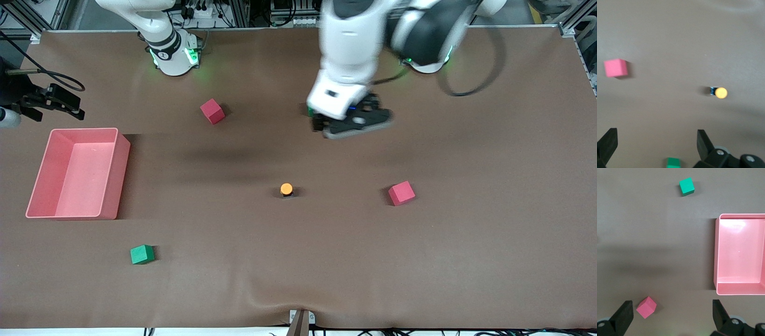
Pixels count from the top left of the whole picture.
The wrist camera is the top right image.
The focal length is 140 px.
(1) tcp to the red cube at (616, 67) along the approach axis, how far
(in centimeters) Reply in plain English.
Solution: Only counting the approach direction, the red cube at (616, 67) is forward of the fingertip plane by 33.9 cm.
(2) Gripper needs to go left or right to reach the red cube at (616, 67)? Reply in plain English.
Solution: With respect to the fingers, the red cube at (616, 67) is located on the left.
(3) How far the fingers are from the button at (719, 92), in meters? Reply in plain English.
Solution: Straight-line range from the fingertips to the button at (719, 92): 0.354 m.
